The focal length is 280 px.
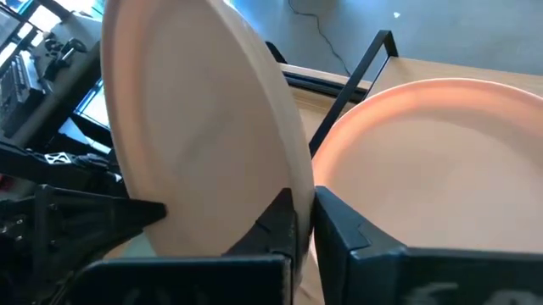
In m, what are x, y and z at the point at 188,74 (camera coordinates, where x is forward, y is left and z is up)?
(0.154, 0.049, 0.044)

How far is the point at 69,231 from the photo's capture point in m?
0.18

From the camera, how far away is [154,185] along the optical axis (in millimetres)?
222

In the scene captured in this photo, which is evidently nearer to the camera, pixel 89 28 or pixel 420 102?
pixel 420 102

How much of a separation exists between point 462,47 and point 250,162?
1551 mm

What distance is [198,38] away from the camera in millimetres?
131

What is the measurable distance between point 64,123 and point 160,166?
75.6 cm

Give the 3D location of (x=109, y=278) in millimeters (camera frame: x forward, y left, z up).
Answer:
(34, 21, -16)

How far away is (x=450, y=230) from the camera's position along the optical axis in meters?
0.19

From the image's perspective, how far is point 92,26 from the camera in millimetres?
837

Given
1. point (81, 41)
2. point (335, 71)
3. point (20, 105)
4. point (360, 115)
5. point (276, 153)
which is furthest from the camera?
point (335, 71)

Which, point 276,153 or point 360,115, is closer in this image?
point 276,153

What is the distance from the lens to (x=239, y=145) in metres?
0.14

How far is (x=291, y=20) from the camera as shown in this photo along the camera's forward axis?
80.49 inches

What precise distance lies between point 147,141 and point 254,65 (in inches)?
6.32

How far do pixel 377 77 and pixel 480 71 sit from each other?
0.279 ft

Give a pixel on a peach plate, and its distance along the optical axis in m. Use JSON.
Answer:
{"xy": [441, 161], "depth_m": 0.208}

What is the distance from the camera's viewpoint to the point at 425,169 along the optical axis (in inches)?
8.30
